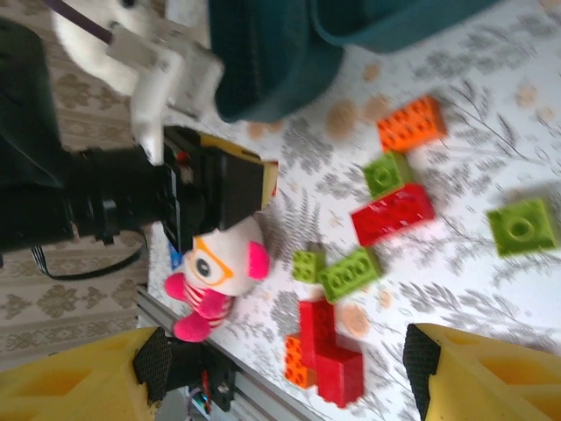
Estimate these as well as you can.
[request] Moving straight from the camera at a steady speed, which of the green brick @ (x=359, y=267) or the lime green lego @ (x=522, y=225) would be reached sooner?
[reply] the lime green lego
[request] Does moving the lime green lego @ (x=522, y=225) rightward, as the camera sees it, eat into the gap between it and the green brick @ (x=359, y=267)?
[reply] no
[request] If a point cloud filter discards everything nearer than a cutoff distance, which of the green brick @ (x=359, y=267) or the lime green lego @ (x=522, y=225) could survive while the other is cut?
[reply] the green brick
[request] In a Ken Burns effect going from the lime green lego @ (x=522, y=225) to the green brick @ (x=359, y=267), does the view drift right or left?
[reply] left
